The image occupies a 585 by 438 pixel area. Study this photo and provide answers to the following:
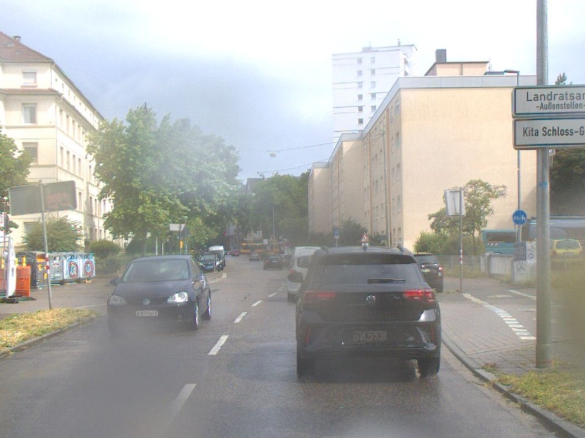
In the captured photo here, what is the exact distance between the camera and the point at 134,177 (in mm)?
59684

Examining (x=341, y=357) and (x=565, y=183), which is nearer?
(x=341, y=357)

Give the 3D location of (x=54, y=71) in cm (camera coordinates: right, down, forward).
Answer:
(-1937, -1137, 7416)

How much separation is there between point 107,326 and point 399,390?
34.9 ft

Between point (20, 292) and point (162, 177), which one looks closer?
point (20, 292)

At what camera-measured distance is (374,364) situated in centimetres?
1030

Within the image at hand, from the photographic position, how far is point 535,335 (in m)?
14.7

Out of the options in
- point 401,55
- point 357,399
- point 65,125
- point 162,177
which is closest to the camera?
point 357,399

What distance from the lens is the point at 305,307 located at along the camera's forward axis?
10445 mm

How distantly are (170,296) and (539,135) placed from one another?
893 cm

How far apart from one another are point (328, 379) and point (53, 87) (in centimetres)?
6732

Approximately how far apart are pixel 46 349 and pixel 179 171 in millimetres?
43796

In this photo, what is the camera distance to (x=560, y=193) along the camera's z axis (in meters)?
77.1

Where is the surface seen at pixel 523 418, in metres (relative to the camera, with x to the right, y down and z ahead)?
(2.12, 1.74, 8.22)

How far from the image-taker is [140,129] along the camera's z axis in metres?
59.0

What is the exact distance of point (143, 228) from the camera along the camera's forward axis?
6104cm

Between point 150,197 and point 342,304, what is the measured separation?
49880 mm

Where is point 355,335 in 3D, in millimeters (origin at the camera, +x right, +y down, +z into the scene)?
(720, 1257, 10229)

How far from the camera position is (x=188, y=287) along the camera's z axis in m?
18.2

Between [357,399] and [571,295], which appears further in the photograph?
[571,295]

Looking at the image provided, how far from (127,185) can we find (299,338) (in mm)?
50892

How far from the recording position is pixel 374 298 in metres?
10.2

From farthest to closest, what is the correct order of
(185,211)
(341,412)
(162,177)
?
(185,211)
(162,177)
(341,412)
